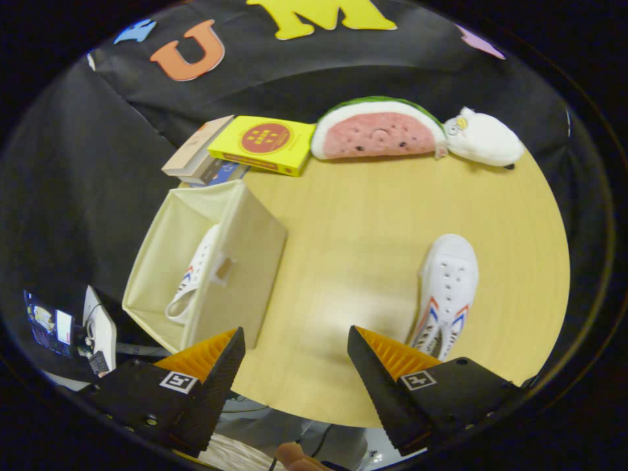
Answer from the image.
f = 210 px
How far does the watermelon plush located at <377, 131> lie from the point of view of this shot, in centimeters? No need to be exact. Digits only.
36

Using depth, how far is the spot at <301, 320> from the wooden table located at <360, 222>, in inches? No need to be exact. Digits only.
9

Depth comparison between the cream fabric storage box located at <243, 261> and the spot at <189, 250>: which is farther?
spot at <189, 250>

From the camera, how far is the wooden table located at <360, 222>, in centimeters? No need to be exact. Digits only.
37

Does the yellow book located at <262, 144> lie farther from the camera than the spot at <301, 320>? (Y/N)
Y

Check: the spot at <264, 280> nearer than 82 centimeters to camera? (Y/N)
Y

